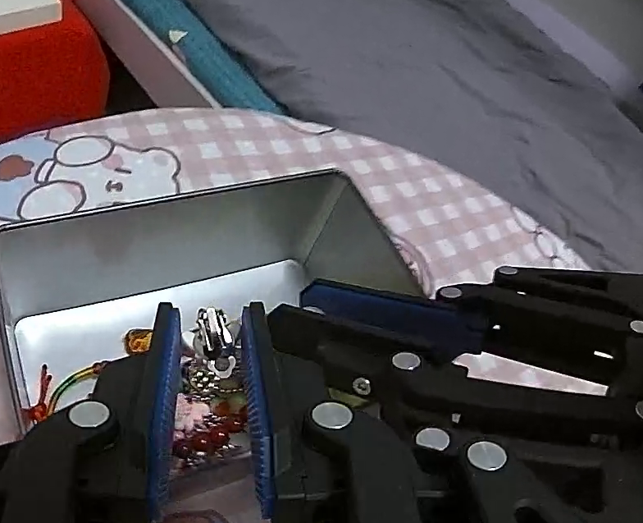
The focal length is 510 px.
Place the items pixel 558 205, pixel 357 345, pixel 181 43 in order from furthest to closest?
1. pixel 181 43
2. pixel 558 205
3. pixel 357 345

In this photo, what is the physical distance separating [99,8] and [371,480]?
119.7 cm

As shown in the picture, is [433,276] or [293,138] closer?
[433,276]

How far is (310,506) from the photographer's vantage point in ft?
0.238

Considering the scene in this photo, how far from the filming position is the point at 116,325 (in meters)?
0.204

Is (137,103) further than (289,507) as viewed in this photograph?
Yes

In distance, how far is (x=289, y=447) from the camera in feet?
0.261

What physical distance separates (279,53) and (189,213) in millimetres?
678

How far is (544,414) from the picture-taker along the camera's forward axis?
9.8 centimetres

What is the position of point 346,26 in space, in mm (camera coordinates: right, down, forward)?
(60, -430, 874)

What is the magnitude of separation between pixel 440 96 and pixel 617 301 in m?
0.752

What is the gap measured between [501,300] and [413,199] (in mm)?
180

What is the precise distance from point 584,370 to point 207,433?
0.136 m

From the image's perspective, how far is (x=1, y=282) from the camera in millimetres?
152

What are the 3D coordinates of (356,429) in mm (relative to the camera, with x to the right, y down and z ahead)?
(7, 28, 80)

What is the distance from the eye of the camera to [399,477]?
7.1cm

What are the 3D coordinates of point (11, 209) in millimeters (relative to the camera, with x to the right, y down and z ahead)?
(-150, -22, 213)

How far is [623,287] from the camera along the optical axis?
15.2cm

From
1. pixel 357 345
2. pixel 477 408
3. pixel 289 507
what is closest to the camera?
pixel 289 507

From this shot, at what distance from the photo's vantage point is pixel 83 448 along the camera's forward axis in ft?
0.227

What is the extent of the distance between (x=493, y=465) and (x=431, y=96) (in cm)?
82.0

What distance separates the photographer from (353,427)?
0.081m

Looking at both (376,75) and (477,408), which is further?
(376,75)
